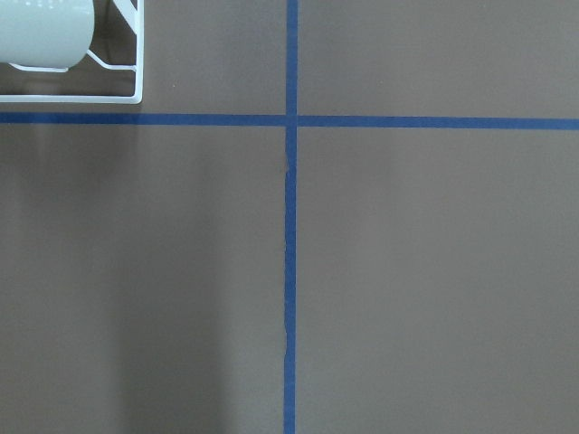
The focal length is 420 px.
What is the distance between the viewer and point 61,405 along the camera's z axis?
0.350 m

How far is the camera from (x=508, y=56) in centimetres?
37.7

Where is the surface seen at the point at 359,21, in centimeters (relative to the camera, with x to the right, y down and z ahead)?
(6.1, -17.3, 37.2)

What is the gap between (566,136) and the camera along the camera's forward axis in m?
0.376

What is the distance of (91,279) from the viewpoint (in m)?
0.355

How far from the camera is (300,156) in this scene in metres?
0.366

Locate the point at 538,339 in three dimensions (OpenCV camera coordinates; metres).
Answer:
(0.219, 0.109, 0.368)

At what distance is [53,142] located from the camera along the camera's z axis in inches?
14.08

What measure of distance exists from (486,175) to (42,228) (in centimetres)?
38.7

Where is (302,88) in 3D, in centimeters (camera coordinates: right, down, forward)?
(1.1, -11.2, 36.8)

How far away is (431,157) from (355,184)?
7.2cm

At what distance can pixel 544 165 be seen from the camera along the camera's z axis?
374 millimetres

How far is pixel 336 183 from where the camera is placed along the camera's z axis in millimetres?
366

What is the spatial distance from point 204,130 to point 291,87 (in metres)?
0.086

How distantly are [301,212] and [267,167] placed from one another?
1.92 inches

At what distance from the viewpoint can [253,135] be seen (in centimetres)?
36.5

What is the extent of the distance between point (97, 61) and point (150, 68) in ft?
0.149

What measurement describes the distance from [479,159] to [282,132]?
0.176 m
